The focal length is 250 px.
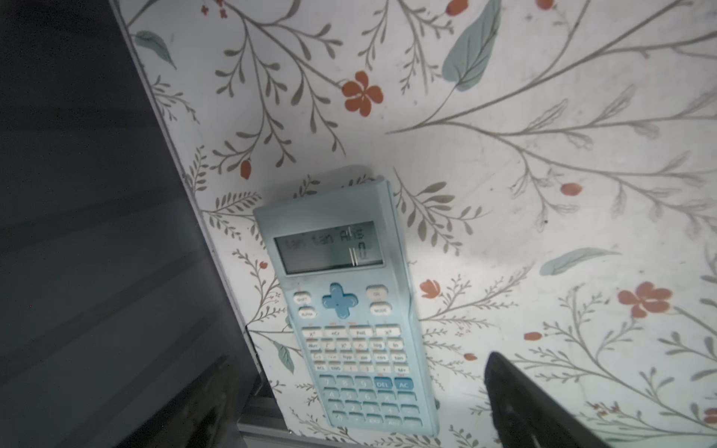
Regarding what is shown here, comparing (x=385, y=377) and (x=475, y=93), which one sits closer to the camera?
(x=475, y=93)

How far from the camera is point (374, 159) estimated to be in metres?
0.130

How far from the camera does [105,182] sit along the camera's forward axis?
17.3 cm

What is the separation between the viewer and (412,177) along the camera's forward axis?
0.419 ft

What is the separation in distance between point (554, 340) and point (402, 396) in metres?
0.092

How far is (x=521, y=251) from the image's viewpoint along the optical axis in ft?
0.414

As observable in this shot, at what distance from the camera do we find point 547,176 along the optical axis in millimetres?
113

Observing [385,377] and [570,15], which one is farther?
[385,377]

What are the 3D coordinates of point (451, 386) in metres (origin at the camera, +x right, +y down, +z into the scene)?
(0.061, 0.101, 0.166)

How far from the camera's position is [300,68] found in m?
0.124

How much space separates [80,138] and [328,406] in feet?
0.772

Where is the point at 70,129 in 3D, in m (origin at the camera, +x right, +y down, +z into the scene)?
(-0.181, -0.055, 0.158)

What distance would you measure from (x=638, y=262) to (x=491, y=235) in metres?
0.063

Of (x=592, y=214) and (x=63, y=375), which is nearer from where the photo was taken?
(x=592, y=214)

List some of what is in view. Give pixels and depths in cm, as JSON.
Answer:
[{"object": "calculator", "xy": [349, 310], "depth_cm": 14.6}]

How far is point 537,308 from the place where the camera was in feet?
0.439

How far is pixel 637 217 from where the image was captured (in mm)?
109

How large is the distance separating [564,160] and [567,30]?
0.046 metres
